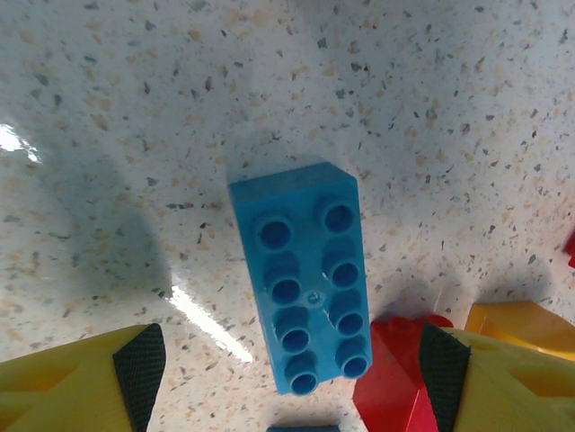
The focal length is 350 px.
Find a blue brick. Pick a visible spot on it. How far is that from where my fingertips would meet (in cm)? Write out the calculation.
Where the fingertips would meet: pixel (292, 344), depth: about 9.3 cm
Blue brick: pixel (298, 218), depth: about 8.7 cm
Ahead = object depth - fingertip depth = 8.7 - 9.3 = -0.6 cm
Right of the fingertips: about 0.2 cm
Down from the fingertips: about -3.4 cm
Distance = sqrt(ahead^2 + right^2 + down^2) = sqrt((-0.6)^2 + 0.2^2 + (-3.4)^2) = 3.5 cm
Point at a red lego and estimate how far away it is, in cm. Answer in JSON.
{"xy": [392, 402], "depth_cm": 11.5}
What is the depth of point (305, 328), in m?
0.093
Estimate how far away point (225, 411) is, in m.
0.128
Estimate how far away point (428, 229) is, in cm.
12.2
